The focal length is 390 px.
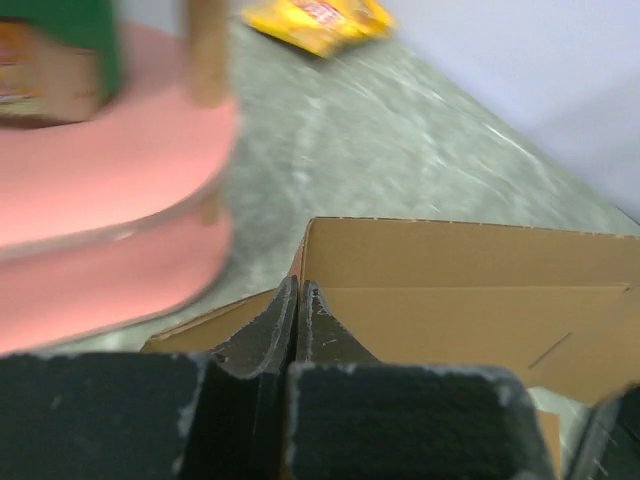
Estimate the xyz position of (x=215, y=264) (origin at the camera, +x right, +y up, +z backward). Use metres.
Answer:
(-0.104, -0.022, -0.393)

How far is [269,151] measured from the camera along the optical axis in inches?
20.19

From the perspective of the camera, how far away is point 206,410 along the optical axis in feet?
0.126

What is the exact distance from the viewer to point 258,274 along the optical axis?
42.8cm

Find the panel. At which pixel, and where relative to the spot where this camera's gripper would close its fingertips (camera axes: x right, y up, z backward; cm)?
[470, 311], offset (10.0, -2.5, -9.2)

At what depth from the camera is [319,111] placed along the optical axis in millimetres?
570

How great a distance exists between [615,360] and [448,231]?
28.6cm

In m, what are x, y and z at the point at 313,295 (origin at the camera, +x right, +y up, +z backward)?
(-0.002, -0.017, -0.123)

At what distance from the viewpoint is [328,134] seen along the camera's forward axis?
55.2 centimetres

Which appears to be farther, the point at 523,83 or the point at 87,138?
the point at 523,83

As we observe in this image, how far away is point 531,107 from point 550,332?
1.665 feet

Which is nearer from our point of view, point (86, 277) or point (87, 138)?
point (87, 138)

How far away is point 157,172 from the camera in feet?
0.772

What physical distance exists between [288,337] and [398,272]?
0.121m

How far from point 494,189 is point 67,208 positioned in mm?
545

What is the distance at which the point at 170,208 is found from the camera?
228mm

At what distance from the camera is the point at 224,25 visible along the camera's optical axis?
221 millimetres

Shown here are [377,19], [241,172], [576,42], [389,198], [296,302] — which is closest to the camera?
[296,302]
